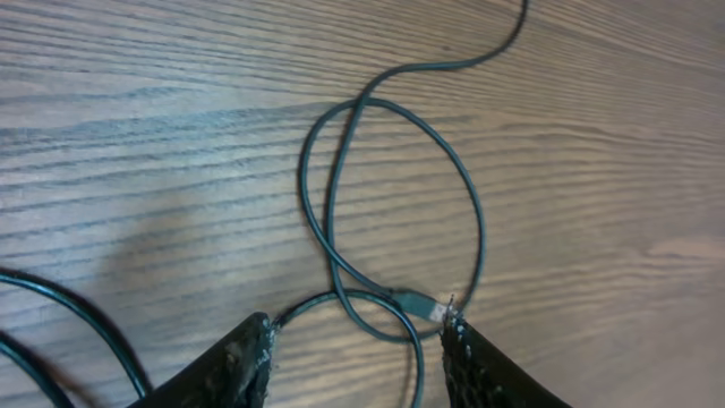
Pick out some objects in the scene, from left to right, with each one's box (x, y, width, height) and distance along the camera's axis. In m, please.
black cable: [0, 267, 153, 131]; 0.155 m
black cable: [274, 289, 151, 118]; 0.197 m

